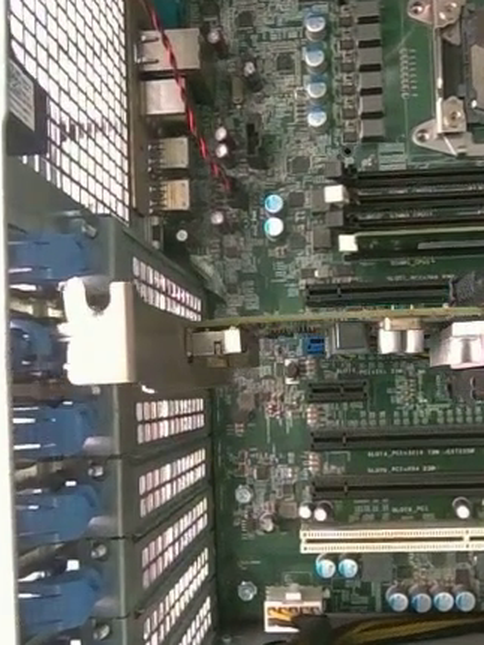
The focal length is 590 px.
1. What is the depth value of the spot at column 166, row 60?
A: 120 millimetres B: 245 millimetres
B: 245 millimetres
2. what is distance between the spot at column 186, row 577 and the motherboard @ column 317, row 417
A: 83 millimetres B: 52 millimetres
A: 83 millimetres
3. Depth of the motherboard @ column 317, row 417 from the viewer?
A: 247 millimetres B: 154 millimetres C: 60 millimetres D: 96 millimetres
A: 247 millimetres
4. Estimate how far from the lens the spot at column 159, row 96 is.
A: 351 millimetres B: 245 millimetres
B: 245 millimetres
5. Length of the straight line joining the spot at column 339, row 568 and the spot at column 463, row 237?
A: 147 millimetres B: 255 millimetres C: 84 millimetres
A: 147 millimetres
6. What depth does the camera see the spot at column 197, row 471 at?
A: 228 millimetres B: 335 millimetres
A: 228 millimetres
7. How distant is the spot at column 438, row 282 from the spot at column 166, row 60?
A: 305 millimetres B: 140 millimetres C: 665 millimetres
B: 140 millimetres
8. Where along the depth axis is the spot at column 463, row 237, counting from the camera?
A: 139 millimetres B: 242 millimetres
B: 242 millimetres
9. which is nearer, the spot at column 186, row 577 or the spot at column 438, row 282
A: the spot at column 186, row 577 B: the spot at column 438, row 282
A: the spot at column 186, row 577
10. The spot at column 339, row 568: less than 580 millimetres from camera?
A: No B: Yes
B: Yes
